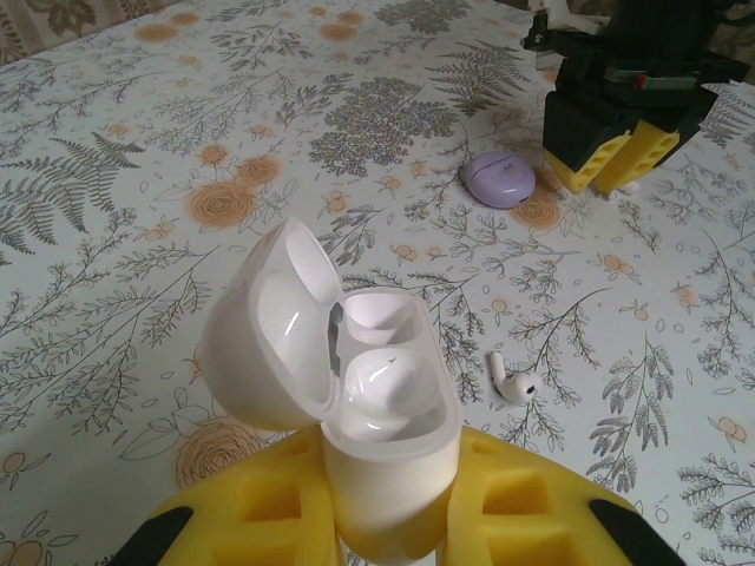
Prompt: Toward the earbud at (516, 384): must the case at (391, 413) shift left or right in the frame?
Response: right

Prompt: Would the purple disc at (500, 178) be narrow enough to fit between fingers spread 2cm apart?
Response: No.

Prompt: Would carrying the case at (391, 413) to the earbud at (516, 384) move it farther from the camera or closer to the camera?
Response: farther

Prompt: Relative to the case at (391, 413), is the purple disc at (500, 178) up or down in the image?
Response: up

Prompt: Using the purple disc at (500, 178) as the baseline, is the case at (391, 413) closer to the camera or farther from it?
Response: closer

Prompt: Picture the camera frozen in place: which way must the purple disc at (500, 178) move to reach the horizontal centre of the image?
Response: left

